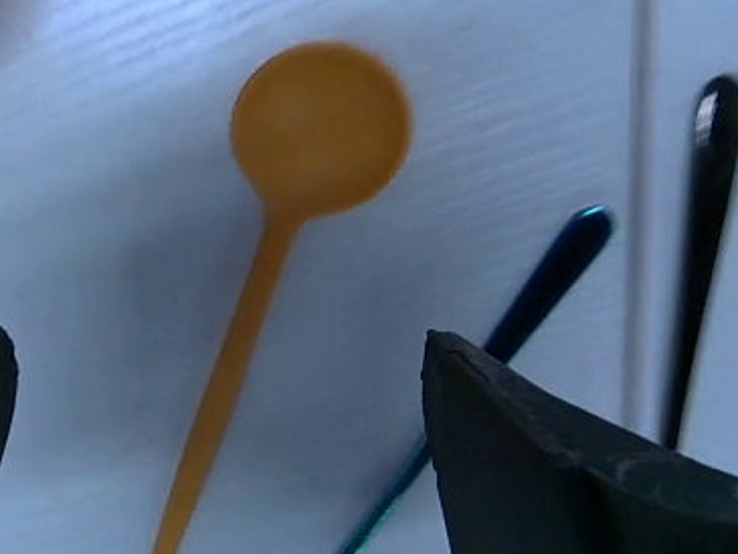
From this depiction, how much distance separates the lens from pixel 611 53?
195mm

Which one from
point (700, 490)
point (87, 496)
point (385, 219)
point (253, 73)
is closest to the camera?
point (700, 490)

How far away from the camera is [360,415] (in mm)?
222

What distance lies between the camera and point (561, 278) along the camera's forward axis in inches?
8.37

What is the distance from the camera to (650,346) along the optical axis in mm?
222

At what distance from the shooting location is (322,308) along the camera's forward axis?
210mm

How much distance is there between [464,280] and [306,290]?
41 mm

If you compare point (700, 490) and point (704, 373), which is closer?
point (700, 490)

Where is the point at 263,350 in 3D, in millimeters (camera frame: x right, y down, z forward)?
(-29, 20, 213)

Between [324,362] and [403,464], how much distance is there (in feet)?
0.126

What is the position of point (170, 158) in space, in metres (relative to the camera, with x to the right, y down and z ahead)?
(-0.050, -0.030, 0.194)

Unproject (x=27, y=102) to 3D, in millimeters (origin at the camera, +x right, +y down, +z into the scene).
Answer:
(-84, -43, 185)

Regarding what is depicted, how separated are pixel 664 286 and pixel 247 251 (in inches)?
4.21

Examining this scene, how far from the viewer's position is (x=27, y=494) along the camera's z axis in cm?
22.2

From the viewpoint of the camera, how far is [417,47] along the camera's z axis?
0.625ft

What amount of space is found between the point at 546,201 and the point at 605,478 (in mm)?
130

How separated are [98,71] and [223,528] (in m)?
0.134

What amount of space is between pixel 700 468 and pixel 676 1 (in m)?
0.138

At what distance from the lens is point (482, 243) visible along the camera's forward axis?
0.208 meters

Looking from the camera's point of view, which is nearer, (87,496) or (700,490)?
(700,490)

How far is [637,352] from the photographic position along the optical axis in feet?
0.728

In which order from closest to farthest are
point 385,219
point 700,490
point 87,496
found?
point 700,490 → point 385,219 → point 87,496

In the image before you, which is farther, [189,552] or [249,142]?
[189,552]
